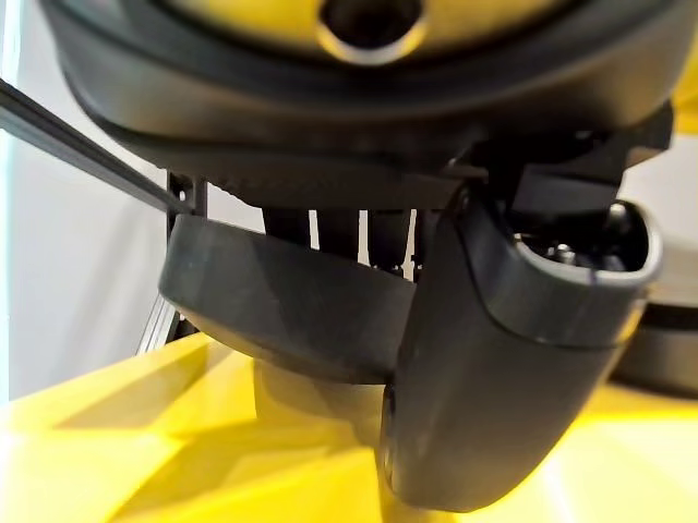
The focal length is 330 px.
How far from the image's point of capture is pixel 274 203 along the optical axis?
0.084m

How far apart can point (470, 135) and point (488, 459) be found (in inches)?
2.72

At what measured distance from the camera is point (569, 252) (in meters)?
0.057

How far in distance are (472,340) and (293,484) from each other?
7.6cm

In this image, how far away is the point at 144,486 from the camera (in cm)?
10.3

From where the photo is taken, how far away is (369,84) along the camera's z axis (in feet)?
0.150

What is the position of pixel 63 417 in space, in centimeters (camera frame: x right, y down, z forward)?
(-12.9, 6.1, 14.0)

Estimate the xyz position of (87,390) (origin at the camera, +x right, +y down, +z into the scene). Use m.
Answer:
(-0.138, 0.058, 0.164)

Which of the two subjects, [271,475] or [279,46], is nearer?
[279,46]

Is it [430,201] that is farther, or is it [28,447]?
[28,447]

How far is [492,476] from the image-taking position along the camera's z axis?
79 mm

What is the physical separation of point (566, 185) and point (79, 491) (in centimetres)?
15.1

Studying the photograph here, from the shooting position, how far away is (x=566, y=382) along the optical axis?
6.0cm

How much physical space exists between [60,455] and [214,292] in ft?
0.284

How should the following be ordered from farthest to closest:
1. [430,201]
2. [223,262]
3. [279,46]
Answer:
[223,262] → [430,201] → [279,46]

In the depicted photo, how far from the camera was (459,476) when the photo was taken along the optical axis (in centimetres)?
8.0

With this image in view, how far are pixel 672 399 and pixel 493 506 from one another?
131 millimetres

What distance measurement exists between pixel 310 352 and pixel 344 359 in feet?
0.034

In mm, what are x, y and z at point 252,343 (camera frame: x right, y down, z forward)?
(-35, 21, 102)

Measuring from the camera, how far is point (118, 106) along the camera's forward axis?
52mm

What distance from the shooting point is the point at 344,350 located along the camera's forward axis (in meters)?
0.099

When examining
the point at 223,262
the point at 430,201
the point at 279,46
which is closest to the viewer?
the point at 279,46
